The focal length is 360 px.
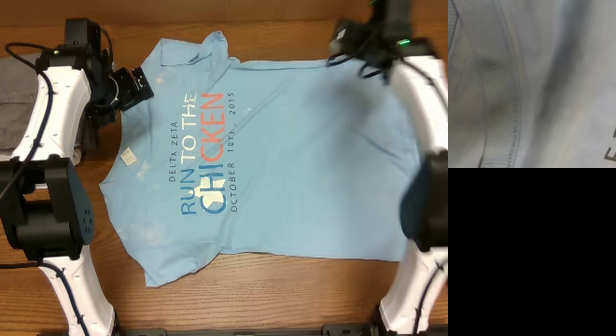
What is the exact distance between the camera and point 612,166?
21.2 cm

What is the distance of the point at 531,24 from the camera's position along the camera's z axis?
17.1 centimetres

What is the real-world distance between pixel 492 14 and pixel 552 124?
2.65 inches

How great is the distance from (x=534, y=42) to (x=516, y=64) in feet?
0.048

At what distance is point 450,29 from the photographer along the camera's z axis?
0.164 meters

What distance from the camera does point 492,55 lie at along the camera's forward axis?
17.2cm

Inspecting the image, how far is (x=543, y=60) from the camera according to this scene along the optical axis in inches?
7.06

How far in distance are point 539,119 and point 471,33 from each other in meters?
0.058

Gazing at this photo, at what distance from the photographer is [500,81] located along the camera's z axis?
0.584ft

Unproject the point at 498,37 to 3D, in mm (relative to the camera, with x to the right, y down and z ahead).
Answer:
(-15, -22, 170)

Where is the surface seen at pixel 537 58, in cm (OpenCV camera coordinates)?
(0.3, -1.3, 17.8)

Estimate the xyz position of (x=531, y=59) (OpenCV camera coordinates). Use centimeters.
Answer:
(0.0, -1.2, 17.8)

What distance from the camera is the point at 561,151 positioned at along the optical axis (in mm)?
200

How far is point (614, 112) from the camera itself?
199 mm

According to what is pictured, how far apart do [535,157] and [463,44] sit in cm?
7.4

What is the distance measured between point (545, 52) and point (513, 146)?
2.08 inches

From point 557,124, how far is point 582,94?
0.021m

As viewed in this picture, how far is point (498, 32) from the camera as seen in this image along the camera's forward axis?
16.9 centimetres
